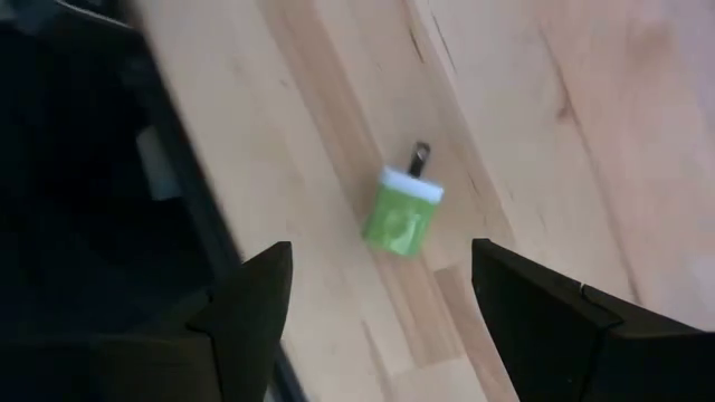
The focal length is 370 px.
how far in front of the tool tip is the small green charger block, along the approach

2.0 inches

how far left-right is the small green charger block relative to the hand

Right: 0.5 inches

